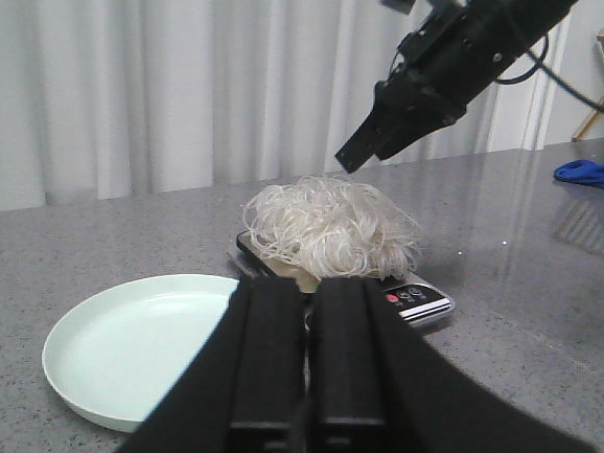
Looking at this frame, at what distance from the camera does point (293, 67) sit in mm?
828

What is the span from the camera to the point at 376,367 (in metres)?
0.088

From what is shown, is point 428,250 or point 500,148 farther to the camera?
point 500,148

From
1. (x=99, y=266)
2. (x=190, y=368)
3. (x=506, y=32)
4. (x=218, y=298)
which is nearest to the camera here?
(x=190, y=368)

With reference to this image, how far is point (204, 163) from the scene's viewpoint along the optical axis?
2.580 feet

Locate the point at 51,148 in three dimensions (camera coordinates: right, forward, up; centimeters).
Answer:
(-33.2, 68.4, 10.4)

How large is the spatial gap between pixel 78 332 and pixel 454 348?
0.303 metres

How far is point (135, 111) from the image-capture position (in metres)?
0.725

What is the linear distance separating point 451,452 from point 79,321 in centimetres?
40.7

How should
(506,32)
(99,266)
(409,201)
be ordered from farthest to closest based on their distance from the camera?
(409,201)
(99,266)
(506,32)

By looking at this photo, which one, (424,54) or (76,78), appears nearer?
(424,54)

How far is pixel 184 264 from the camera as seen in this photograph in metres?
0.555

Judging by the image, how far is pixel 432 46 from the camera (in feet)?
1.224

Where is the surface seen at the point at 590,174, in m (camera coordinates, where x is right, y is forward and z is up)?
(0.534, 0.944, 0.097)

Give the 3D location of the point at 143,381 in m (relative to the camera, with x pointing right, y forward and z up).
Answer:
(-0.112, 0.374, -0.109)

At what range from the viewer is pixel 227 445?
0.070 metres

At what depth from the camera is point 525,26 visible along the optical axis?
351 mm

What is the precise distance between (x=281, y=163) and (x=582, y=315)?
523 mm

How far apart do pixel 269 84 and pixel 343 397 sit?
760 mm

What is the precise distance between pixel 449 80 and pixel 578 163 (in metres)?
0.742

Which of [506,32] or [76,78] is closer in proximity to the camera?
[506,32]

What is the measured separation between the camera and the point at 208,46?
0.722 m

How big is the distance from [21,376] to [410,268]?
370 millimetres
